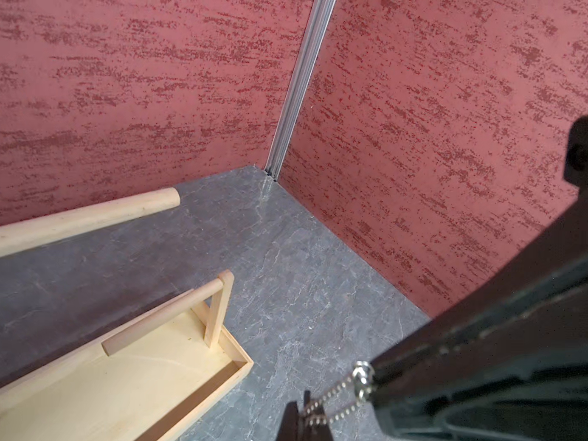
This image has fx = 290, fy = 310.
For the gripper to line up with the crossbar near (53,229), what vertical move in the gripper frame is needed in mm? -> Up: 10 millimeters
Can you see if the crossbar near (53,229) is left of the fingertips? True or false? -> True
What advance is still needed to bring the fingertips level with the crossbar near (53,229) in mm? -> About 127 millimeters
